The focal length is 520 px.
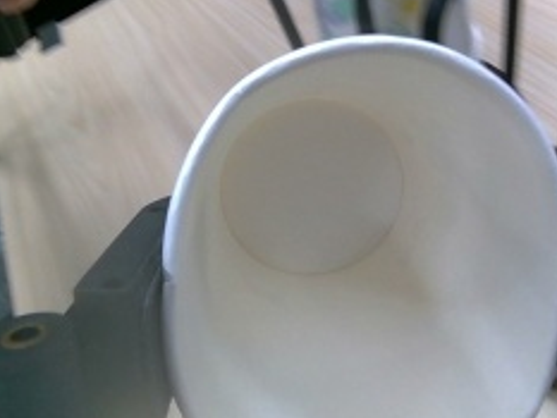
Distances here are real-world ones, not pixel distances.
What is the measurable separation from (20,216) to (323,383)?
0.303 metres

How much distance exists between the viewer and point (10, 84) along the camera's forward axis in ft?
1.488

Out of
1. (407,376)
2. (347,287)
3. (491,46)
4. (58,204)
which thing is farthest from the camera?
(58,204)

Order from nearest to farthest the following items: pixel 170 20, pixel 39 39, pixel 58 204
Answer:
1. pixel 58 204
2. pixel 170 20
3. pixel 39 39

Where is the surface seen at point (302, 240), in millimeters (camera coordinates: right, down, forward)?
(7, 9, 147)

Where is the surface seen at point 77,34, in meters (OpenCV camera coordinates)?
(-0.177, -0.155, 0.467)

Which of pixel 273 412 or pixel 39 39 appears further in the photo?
pixel 39 39

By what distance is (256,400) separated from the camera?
8.3cm

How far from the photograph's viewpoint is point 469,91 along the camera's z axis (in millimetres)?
75

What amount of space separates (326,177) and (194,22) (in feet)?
1.042

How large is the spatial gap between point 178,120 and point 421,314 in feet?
0.881

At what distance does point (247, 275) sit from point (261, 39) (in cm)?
27.9

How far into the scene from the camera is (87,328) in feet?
0.221

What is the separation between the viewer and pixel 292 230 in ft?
0.480

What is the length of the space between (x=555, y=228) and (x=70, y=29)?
19.34 inches

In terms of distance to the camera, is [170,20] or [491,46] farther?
[170,20]

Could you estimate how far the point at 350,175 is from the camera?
5.55 inches

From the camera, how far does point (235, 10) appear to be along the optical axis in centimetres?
40.6

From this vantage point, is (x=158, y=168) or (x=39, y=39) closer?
(x=158, y=168)

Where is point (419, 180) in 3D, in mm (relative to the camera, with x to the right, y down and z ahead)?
(35, -7, 126)

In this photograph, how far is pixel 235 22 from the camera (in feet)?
1.295

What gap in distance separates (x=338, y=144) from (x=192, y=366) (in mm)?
77

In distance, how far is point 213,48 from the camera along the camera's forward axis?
38.4 cm
